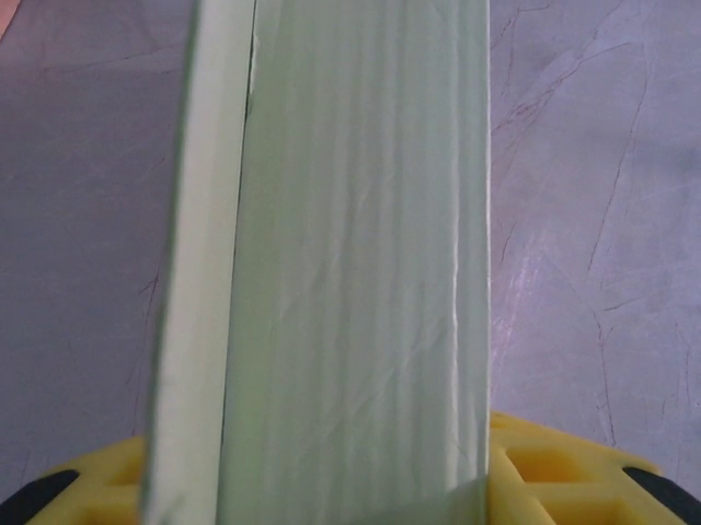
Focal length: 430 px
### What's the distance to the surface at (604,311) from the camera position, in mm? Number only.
179

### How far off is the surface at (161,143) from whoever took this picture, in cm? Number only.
16.5

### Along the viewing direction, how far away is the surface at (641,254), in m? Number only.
0.186

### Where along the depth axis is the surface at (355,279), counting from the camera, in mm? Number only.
61

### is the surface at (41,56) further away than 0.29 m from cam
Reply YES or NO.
NO

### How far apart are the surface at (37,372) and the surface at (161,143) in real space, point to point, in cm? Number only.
9.3

